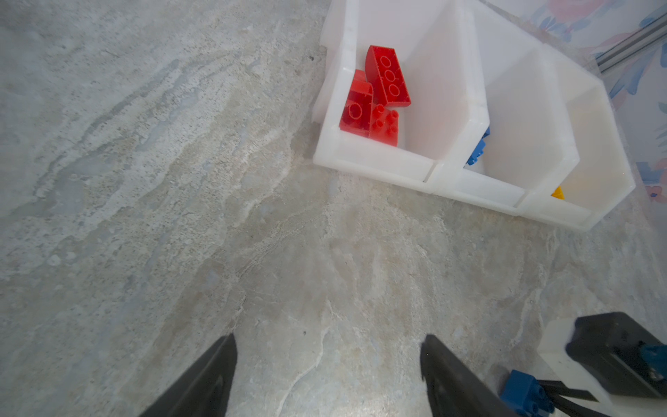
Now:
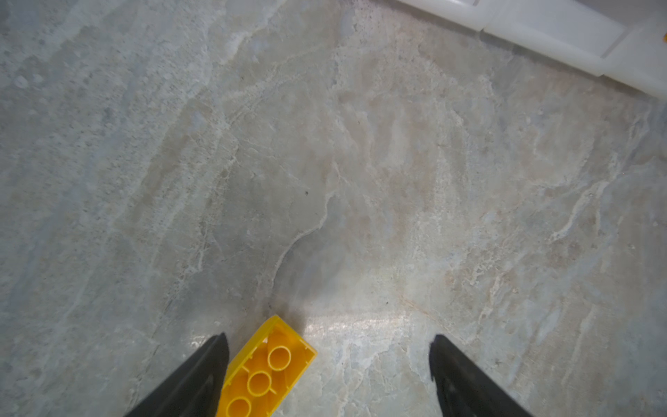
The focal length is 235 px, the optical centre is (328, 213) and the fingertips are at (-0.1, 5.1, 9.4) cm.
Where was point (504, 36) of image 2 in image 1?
[447, 196]
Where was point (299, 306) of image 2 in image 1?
out of view
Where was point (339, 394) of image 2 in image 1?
out of view
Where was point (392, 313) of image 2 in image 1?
out of view
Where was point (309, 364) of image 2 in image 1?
out of view
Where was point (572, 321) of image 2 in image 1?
out of view
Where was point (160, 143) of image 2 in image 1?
[175, 302]
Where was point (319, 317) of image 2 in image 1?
out of view
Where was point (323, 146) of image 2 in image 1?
[318, 287]
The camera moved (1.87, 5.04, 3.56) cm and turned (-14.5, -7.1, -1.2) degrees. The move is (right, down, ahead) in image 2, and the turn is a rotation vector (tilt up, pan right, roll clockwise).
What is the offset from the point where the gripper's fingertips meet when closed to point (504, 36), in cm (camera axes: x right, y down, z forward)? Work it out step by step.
Match in image 1: (447, 196)
Lens distortion: small, but non-square pixels can throw off triangulation
Depth by eye ≈ 16.6 cm
Right of the camera ≈ 12.5 cm
Down from the camera ≈ -11.7 cm
From the fingertips = (right, down, depth) - fingertips = (12.5, -11.7, 16.6) - (-0.1, 5.1, 9.4) = (12.6, -16.8, 7.2) cm
Would closing now pinch that exact spot? no
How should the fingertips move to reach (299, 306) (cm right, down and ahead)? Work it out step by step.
Match in image 1: out of view, so can't triangulate
Depth by eye ≈ 15.9 cm
Right of the camera ≈ -2.0 cm
Down from the camera ≈ 5.9 cm
From the fingertips = (right, down, depth) - fingertips = (-2.0, 5.9, 15.9) - (-0.1, 5.1, 9.4) = (-1.9, 0.8, 6.5) cm
Would closing now pinch that exact spot? no
